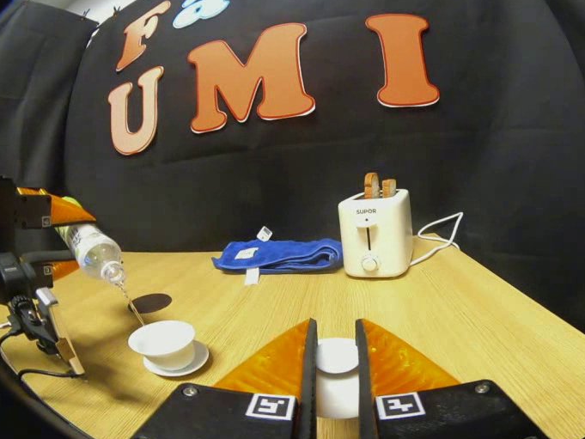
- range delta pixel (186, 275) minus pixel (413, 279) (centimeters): 20.2
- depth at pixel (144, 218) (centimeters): 86.3
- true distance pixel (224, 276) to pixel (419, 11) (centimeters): 90.6
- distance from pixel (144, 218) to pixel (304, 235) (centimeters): 56.2
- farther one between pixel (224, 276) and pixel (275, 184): pixel (275, 184)
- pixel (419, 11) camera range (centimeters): 45.6
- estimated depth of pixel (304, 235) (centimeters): 75.7
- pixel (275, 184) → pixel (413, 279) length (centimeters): 44.8
